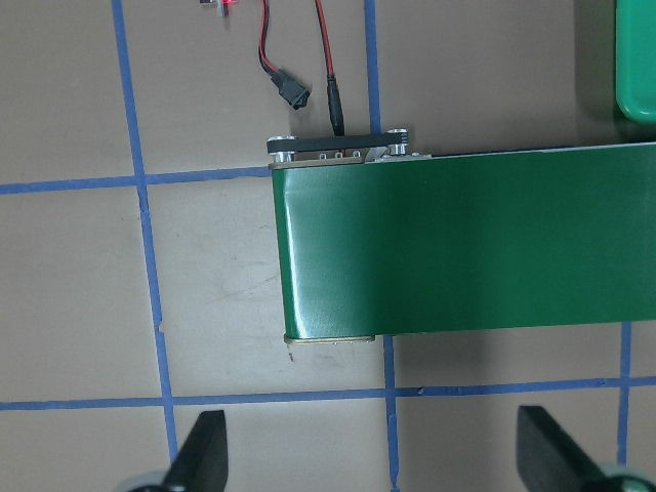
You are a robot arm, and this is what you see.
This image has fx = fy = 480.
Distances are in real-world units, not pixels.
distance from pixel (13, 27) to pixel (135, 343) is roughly 339 mm
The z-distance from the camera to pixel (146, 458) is 531 mm.
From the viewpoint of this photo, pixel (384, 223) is 403 mm away.
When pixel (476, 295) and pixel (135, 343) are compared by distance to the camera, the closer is pixel (476, 295).
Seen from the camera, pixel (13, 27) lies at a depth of 462 mm.
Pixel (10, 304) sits 510 mm from the camera.
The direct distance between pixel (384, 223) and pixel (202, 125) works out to 210 mm.
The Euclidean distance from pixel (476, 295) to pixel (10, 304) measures 480 mm.
